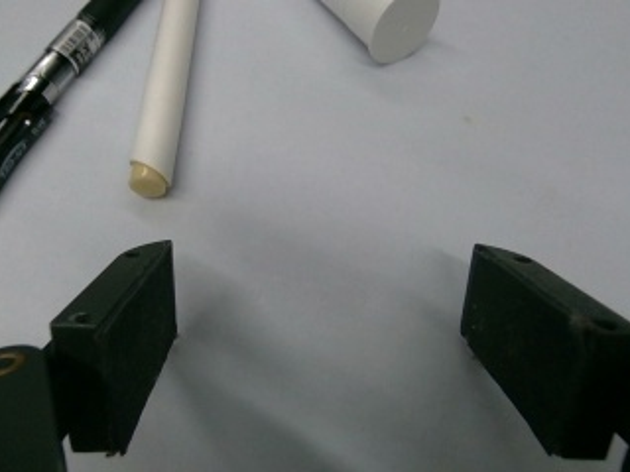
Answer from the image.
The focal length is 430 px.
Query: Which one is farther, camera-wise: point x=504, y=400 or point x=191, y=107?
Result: Point x=191, y=107.
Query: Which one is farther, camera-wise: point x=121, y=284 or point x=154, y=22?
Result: Point x=154, y=22.
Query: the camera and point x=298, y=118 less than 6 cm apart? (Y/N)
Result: N.
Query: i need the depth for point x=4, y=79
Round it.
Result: ~14 cm.
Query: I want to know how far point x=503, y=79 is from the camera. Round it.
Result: ~15 cm.
